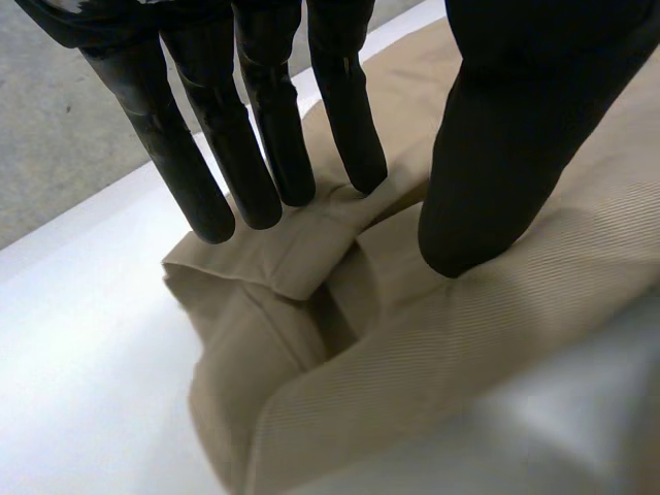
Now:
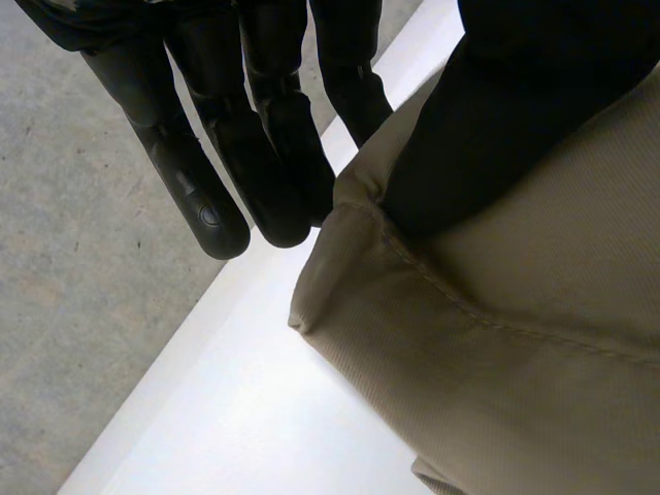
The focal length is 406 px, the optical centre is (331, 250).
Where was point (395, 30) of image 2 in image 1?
[391, 11]
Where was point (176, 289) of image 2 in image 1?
[94, 166]
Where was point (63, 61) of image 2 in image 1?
out of view
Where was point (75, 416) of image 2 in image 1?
out of view
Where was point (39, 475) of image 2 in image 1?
out of view
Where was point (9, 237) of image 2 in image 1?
out of view
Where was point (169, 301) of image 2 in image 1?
[82, 175]
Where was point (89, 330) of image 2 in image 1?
out of view
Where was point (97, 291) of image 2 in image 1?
[6, 135]
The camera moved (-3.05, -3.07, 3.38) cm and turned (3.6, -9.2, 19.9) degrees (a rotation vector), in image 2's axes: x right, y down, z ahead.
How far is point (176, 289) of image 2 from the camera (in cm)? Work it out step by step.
In image 1: (94, 166)
Lens distortion: small
Corrected for the turn = (94, 166) rotated by (-3.6, 9.2, -19.9) degrees = (166, 265)
Shift in y = 265 - 289 = -24 px
Pixels from centre = 265 - 250 = 15 px
Depth = (focal length * move down - pixels from centre * move ahead) / shift = (406 * (-3.07) - 15 * 3.38) / (-24) = (-1246.42 - 50.7) / (-24) = -1297.12 / (-24) = 54.0 cm
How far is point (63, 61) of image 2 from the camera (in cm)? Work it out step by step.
In image 1: out of view, so can't triangulate
Depth ≈ 46.0 cm
